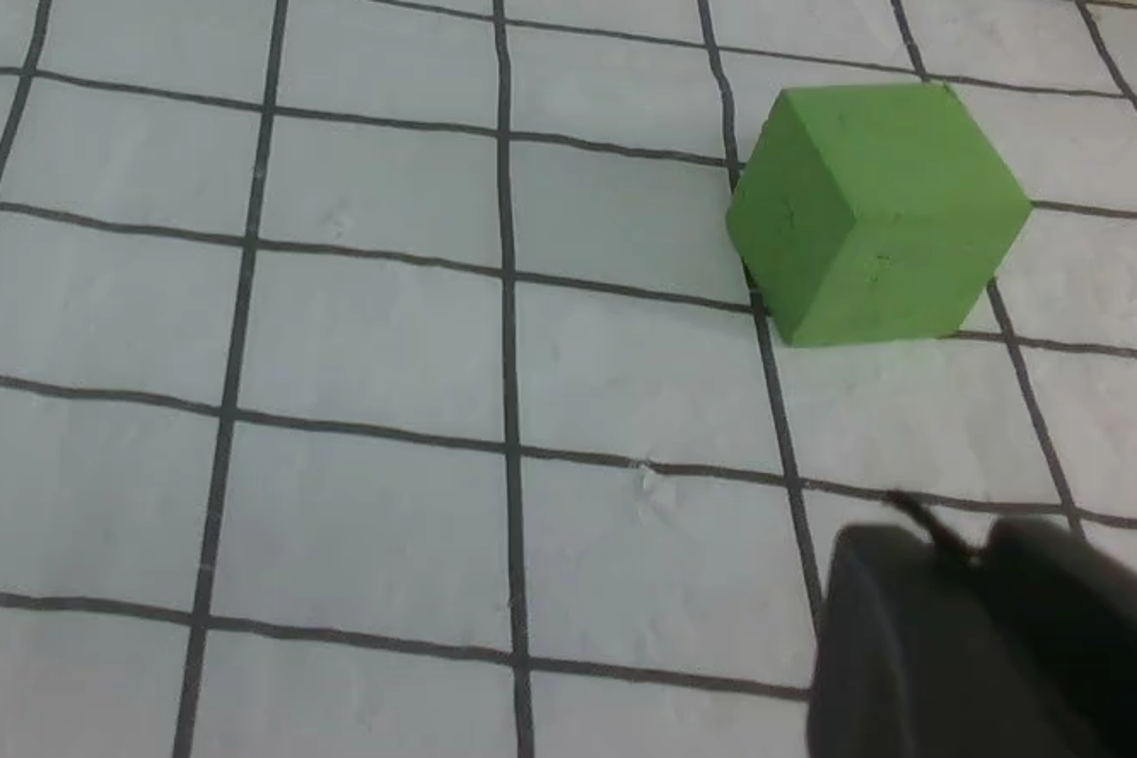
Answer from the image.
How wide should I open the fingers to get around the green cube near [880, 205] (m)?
Approx. 0.06 metres

